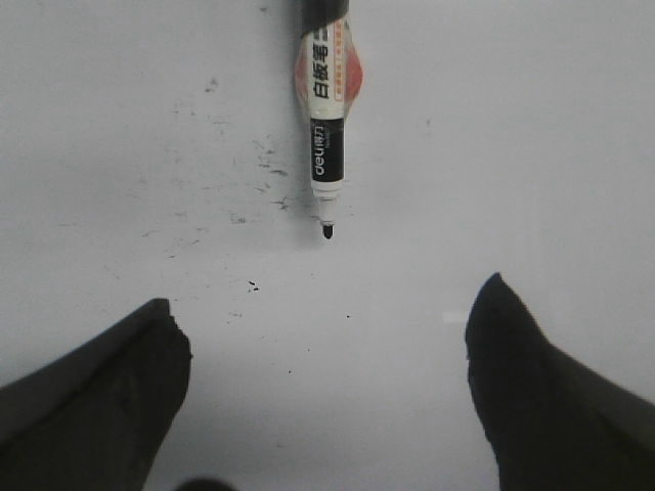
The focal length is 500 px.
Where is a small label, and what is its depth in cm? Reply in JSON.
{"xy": [325, 130], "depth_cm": 21.2}
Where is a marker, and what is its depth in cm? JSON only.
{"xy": [329, 69], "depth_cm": 20.5}
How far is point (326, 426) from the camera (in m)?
0.314
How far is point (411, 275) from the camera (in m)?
0.273
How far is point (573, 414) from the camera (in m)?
0.075
